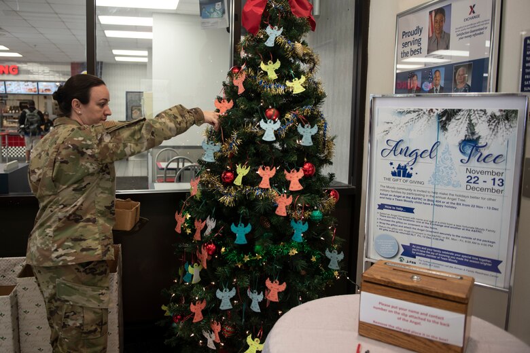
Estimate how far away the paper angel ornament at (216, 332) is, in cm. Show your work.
Endpoints: (214, 320), (219, 342)
True size ~ 11.6 cm
Size in the image = sqrt((219 - 214)**2 + (342 - 320)**2) = 23 px
Focal length ~ 440 px
Depth = focal length * true size / size in the image = 440 * 11.6 / 23 = 221.9 cm
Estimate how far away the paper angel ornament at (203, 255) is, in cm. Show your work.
Endpoints: (197, 248), (206, 268)
True size ~ 11.2 cm
Size in the image = sqrt((206 - 197)**2 + (268 - 248)**2) = 22 px
Depth = focal length * true size / size in the image = 440 * 11.2 / 22 = 224.0 cm
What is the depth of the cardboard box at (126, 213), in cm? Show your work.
Endpoints: (126, 199), (126, 231)
True size ~ 15.9 cm
Size in the image = 231 - 199 = 32 px
Depth = focal length * true size / size in the image = 440 * 15.9 / 32 = 218.6 cm
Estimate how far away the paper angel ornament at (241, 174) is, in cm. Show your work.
Endpoints: (243, 165), (239, 186)
True size ~ 10.1 cm
Size in the image = sqrt((243 - 239)**2 + (186 - 165)**2) = 21 px
Depth = focal length * true size / size in the image = 440 * 10.1 / 21 = 211.6 cm
